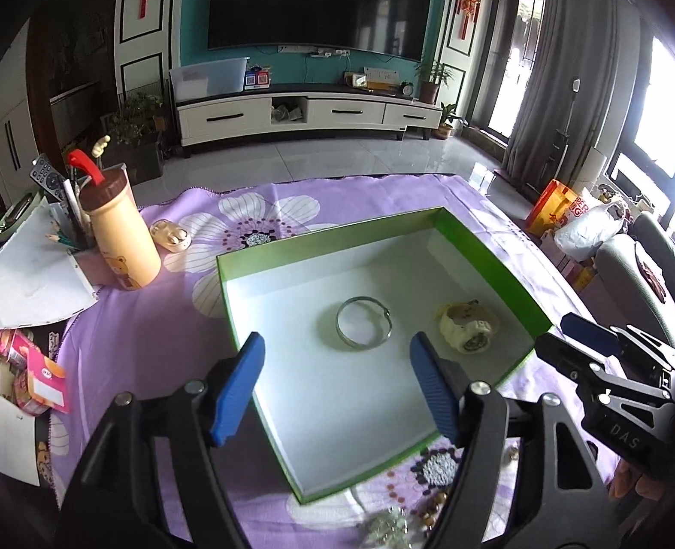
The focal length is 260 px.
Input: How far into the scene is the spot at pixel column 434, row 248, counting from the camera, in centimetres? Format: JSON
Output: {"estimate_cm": 35.0}
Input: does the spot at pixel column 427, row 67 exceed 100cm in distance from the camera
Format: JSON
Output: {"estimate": true}
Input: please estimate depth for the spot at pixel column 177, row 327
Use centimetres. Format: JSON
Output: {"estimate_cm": 23.9}
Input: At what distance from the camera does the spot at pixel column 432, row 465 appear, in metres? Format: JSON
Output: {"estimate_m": 0.178}
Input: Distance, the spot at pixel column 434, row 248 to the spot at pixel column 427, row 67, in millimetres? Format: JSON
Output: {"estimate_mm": 2324}
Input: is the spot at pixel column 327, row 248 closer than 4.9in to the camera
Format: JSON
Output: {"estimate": false}
